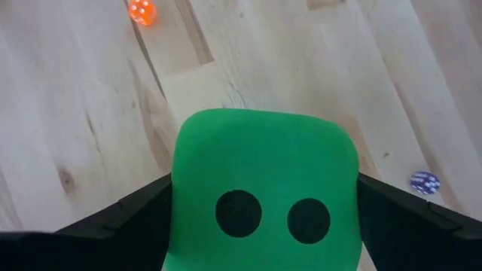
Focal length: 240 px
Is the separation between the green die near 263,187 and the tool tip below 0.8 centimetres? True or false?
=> false
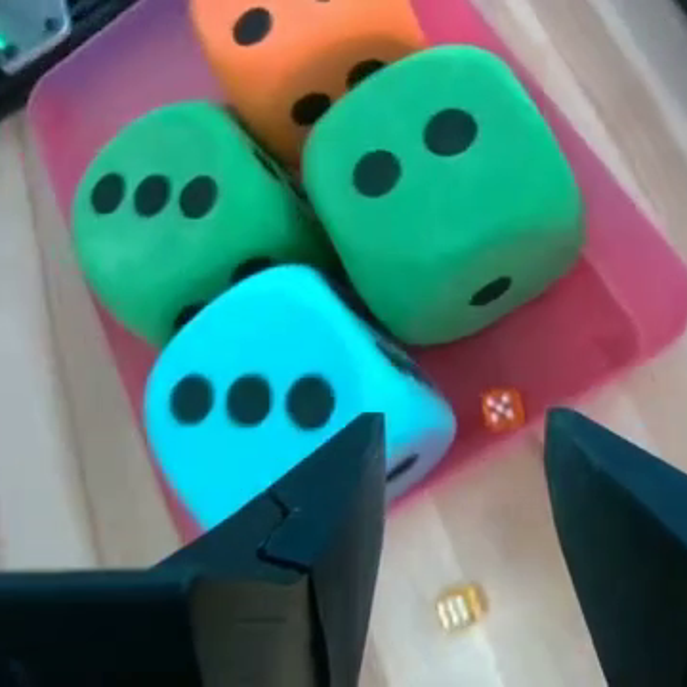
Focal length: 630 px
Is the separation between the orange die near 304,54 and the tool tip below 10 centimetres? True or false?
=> false
